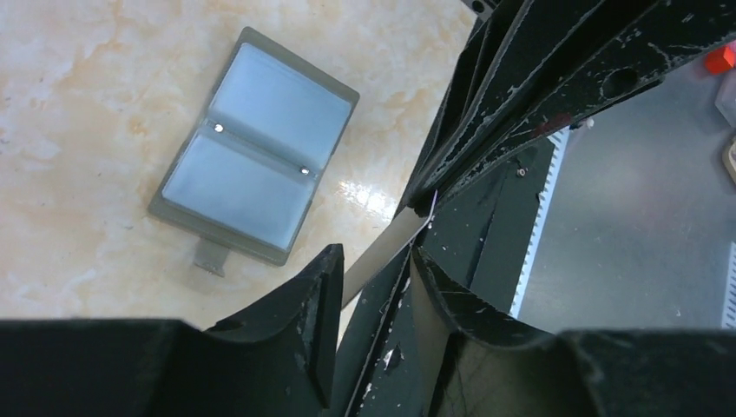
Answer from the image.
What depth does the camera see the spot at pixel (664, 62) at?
About 3.9 in
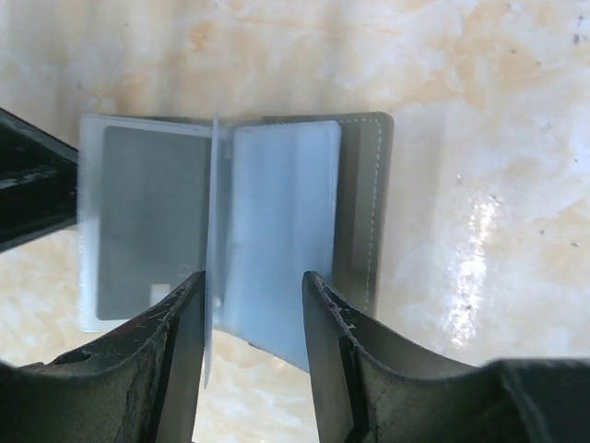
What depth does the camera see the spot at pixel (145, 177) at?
About 6.7 in
